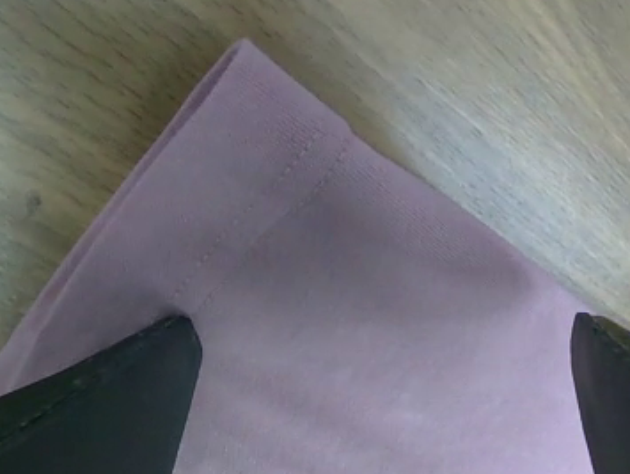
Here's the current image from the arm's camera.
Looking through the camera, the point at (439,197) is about 15.6 cm away.
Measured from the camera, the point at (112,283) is 15.0 cm away.
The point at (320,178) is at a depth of 14.9 cm.
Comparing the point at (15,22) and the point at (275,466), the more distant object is the point at (275,466).
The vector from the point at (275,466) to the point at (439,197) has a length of 7.8 cm.
